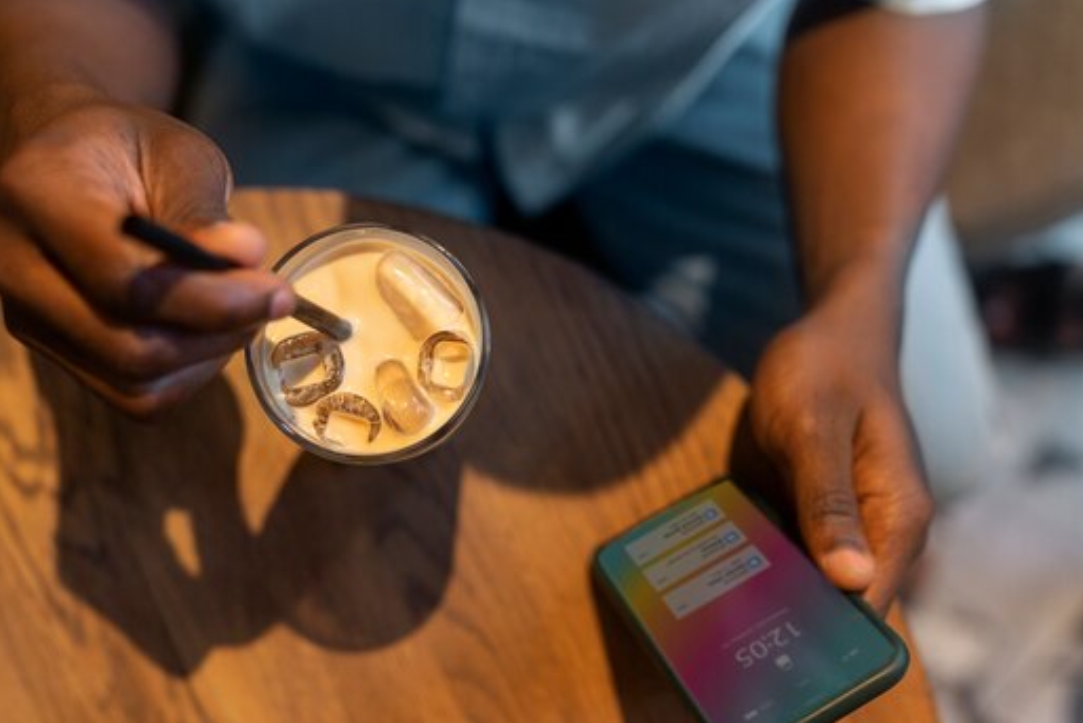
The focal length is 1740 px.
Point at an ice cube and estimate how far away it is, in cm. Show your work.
Location: (416, 296)
Endpoints: (382, 260), (447, 327)
Apparent size = √((447 − 382)² + (327 − 260)²) = 93 px
Physical size ≈ 3.9 cm
Distance from the camera = focal length × physical size ÷ apparent size = 1740 × 3.9 ÷ 93 = 73.0 cm
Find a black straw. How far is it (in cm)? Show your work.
Location: (220, 262)
Endpoints: (121, 220), (352, 334)
Apparent size = √((352 − 121)² + (334 − 220)²) = 258 px
Physical size ≈ 9.3 cm
Distance from the camera = focal length × physical size ÷ apparent size = 1740 × 9.3 ÷ 258 = 62.7 cm
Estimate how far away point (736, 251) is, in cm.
101.9
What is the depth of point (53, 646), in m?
0.760
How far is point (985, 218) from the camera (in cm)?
107.5
